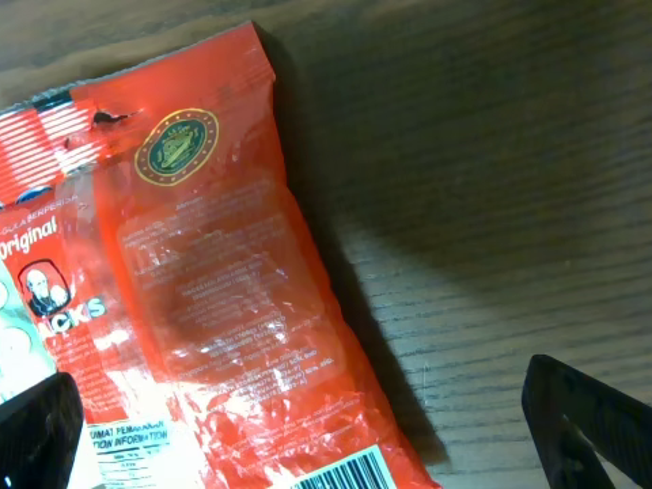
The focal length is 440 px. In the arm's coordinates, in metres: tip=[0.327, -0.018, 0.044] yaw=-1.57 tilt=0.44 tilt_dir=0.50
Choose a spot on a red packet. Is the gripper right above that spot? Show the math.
Red packet: pixel (186, 284)
Going straight down, the gripper lands at: (312, 365)
Gap right in the image: about -0.036 m
Gap up in the image: about 0.021 m
Image right, in the arm's axes = (cos(yaw), sin(yaw)) = (cos(-1.57), sin(-1.57)) = (0.001, -1.000)
Image up, in the arm's axes = (-sin(yaw), cos(yaw)) = (1.000, 0.001)
Move = gap right * image right + gap up * image up = -0.036 * (0.001, -1.000) + 0.021 * (1.000, 0.001) = (0.021, 0.036) m
Target = tip + move = (0.327, -0.018) + (0.021, 0.036) = (0.348, 0.018) m
Length of the move = sqrt(0.021^2 + 0.036^2) = 0.042 m
Lined up (within 0.02 m)? 0.042 >= 0.02, so no
